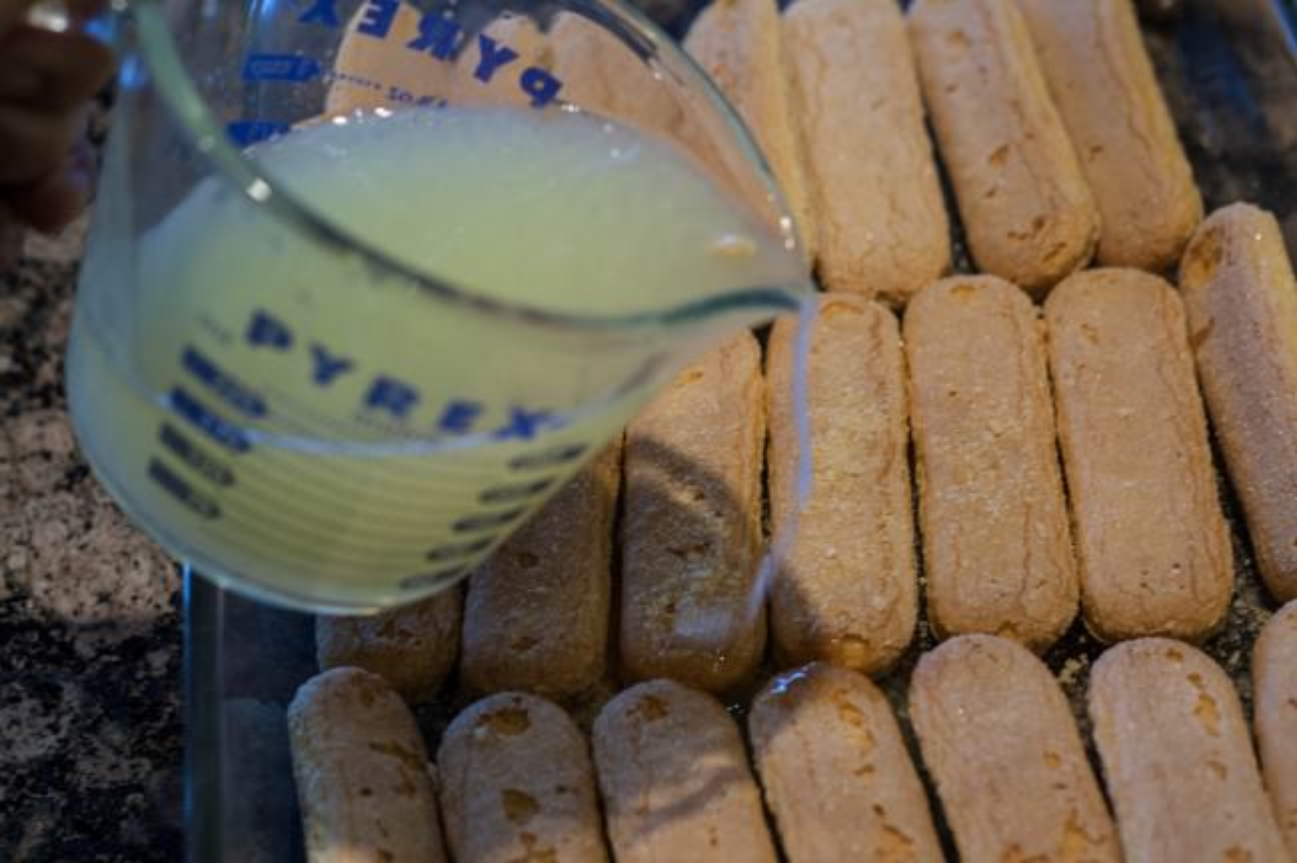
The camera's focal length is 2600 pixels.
Input: Roughly how long would you say the pale yellow liquid is?
Output: 4.5 in.
Input: How big is the golden brown biscuit near column 848, row 490 along its longest side?
Output: 3.2 in.
Input: To pick up the golden brown biscuit near column 848, row 490, how wide is it across?
Output: 1.2 in.
Input: Is it the pale yellow liquid or the golden brown biscuit near column 848, row 490 that's closer to the camera?
Output: The pale yellow liquid.
